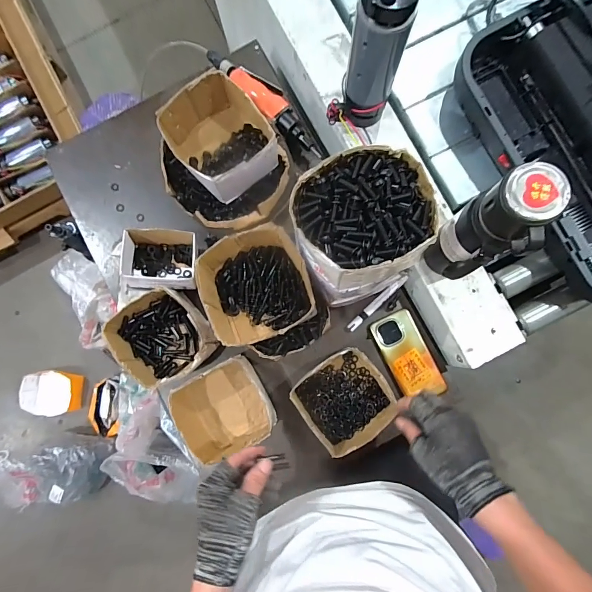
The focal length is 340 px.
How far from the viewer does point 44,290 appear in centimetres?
136.7

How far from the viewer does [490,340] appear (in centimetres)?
54.9

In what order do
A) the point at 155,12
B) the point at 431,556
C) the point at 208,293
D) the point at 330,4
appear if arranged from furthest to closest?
the point at 155,12 > the point at 330,4 > the point at 208,293 > the point at 431,556

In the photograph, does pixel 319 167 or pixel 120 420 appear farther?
pixel 120 420

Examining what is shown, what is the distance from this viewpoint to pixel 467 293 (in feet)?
1.835

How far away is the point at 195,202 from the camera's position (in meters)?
0.626

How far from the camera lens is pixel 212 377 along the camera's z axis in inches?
24.70

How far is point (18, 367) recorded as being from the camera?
131.9 cm

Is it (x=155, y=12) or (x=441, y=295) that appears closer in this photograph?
(x=441, y=295)

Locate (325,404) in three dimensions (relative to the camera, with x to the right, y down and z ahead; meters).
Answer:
(0.053, 0.192, 0.585)

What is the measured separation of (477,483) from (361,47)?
1.833 feet

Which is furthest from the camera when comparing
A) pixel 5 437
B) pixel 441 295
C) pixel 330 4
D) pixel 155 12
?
pixel 155 12

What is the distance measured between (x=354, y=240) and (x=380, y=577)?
13.63 inches

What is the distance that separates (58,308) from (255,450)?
1.313 metres

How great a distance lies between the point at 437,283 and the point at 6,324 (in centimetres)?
155.9

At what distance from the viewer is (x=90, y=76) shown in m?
1.463

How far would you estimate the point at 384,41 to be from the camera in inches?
18.29

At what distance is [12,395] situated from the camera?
129.9 centimetres

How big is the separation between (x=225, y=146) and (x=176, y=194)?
12.0 cm

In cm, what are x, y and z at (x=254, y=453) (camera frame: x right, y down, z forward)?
(-5.3, 20.5, 43.2)

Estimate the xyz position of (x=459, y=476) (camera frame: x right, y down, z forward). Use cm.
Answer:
(18.0, 19.9, 36.0)

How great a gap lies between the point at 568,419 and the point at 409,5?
1.437m

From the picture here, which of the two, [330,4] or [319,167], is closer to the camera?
[319,167]
